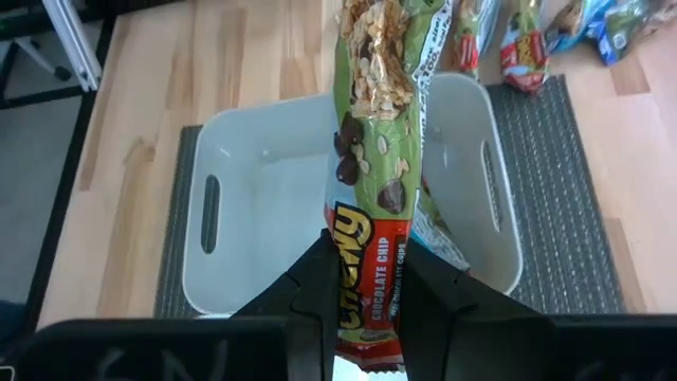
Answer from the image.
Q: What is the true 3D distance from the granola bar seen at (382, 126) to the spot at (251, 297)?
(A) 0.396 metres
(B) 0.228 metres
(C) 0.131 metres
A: (B)
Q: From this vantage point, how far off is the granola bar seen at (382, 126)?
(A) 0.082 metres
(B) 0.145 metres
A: (A)
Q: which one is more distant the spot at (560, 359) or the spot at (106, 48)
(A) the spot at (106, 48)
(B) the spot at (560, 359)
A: (A)
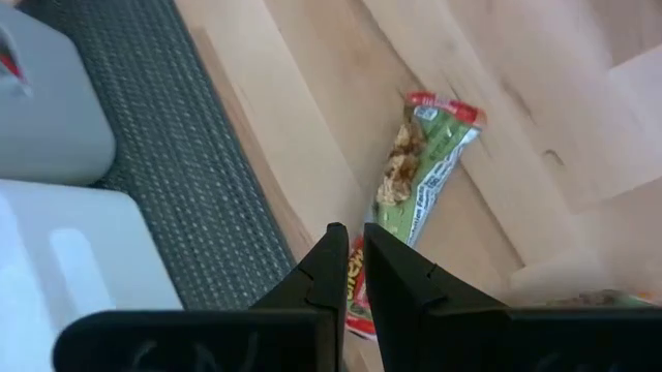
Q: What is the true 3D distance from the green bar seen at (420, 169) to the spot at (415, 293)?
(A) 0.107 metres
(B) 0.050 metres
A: (A)
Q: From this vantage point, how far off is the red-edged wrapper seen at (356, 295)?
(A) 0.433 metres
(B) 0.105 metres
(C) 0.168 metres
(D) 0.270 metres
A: (C)
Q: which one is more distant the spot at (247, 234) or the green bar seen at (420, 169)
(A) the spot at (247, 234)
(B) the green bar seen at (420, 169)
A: (A)
